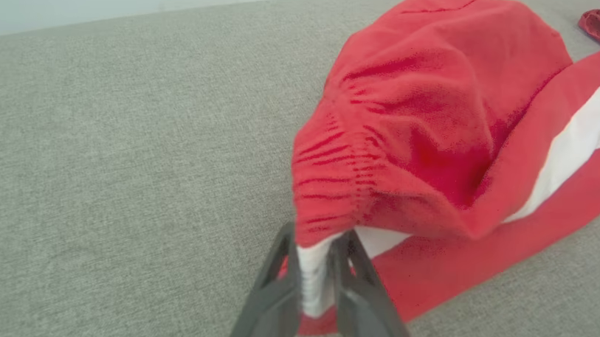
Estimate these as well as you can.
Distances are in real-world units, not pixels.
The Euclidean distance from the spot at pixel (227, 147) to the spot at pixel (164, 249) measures 70 mm.
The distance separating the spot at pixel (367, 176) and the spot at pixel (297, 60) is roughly 207 mm.
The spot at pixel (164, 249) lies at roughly 162 mm from the camera.
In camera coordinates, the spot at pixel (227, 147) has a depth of 207 mm.
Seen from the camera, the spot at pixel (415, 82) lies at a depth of 107 mm.
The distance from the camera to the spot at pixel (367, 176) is 89 mm.
